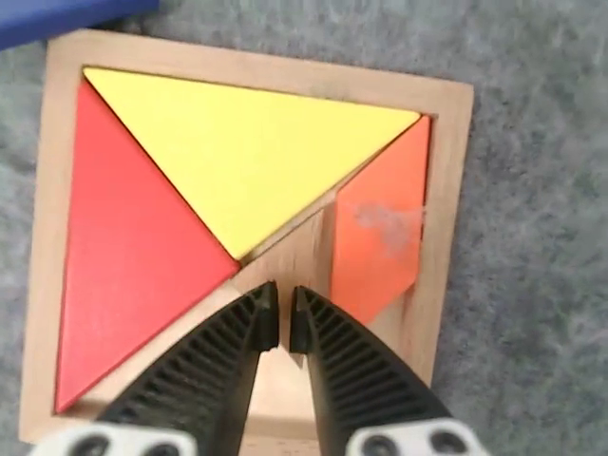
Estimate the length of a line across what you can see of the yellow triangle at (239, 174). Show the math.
Actual size ≈ 4.8 cm
Endpoints: (229, 252), (251, 90)
Apparent size = √((251 − 229)² + (252 − 90)²) = 163 px
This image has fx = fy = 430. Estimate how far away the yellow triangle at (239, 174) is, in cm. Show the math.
Depth = focal length × actual size / apparent size = 430 × 4.8 / 163 = 12.7 cm
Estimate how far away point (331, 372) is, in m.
0.093
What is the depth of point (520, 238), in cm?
13.8
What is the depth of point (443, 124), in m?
0.127
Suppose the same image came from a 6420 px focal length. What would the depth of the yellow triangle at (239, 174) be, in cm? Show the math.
Depth = focal length × actual size / apparent size = 6420 × 4.8 / 163 = 189.1 cm
